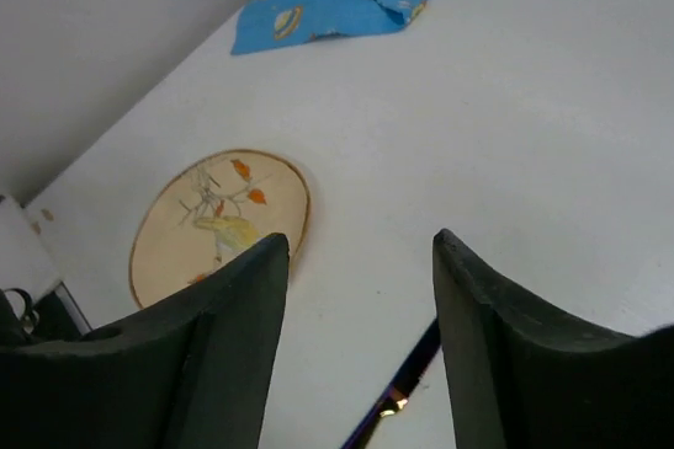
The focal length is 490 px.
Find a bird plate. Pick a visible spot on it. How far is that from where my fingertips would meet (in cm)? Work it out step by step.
Where the fingertips would meet: pixel (359, 242), depth ≈ 14.9 cm
Bird plate: pixel (242, 194), depth ≈ 51.9 cm
Forward = object depth - fingertip depth = 51.9 - 14.9 = 37.0 cm
Right of the fingertips ≈ -13.9 cm
Down from the fingertips ≈ -0.3 cm
Straight-line distance = √(forward² + right² + down²) = √(37.0² + (-13.9)² + (-0.3)²) = 39.5 cm
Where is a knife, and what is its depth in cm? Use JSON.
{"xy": [392, 400], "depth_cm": 37.7}
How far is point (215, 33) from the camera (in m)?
0.704
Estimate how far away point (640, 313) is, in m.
0.358
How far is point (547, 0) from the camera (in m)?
0.546
